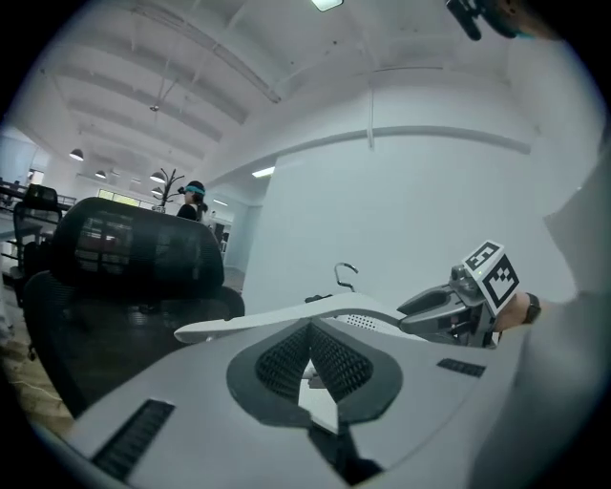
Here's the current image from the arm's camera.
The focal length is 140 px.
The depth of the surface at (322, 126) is 1157 millimeters.
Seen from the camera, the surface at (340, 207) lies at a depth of 980 millimeters.
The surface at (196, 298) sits 273 millimeters from the camera.
